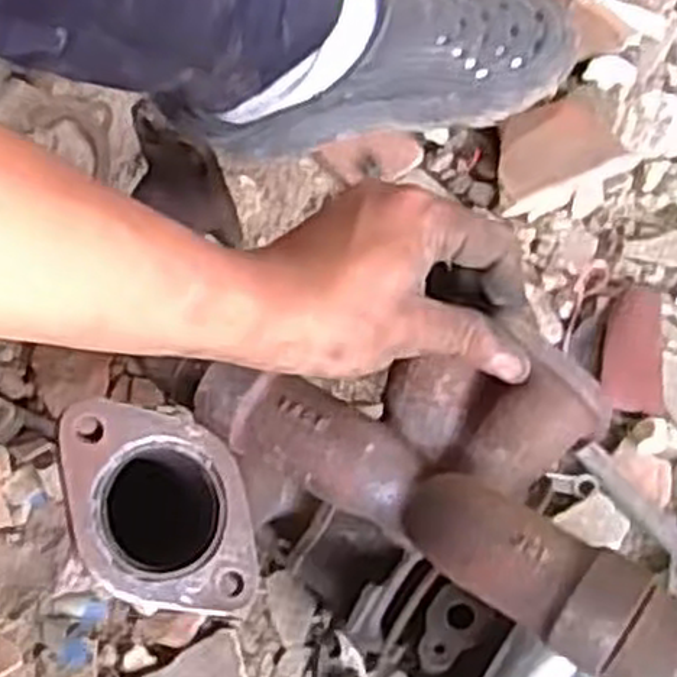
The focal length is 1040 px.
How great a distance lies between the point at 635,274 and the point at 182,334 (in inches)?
16.02

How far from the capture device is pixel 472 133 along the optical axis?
716 mm

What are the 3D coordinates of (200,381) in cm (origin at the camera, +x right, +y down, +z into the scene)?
(-6.4, 2.0, 47.8)

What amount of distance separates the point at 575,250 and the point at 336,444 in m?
0.31

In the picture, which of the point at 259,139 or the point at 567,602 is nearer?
the point at 567,602

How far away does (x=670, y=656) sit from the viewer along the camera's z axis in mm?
395

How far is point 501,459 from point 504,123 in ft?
1.09

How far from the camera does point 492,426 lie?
18.15 inches

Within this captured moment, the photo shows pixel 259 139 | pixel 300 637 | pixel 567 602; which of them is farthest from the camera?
pixel 259 139

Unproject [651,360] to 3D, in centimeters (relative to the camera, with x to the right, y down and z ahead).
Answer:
(19.7, 1.5, 66.3)

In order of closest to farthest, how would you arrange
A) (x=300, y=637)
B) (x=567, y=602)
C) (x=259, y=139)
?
(x=567, y=602), (x=300, y=637), (x=259, y=139)

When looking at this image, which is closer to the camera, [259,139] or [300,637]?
[300,637]

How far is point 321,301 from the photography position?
1.318 ft

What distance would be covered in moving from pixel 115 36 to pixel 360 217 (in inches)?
7.56

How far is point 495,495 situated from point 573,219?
311 mm

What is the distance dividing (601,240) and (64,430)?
1.374 feet

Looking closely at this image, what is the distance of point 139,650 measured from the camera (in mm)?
607

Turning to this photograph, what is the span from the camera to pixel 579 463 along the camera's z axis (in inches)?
25.19

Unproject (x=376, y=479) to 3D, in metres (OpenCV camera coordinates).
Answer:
(0.017, 0.063, 0.455)

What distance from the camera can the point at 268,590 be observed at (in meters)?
0.61

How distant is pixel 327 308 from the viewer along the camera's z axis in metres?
0.40

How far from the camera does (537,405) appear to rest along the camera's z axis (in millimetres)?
450
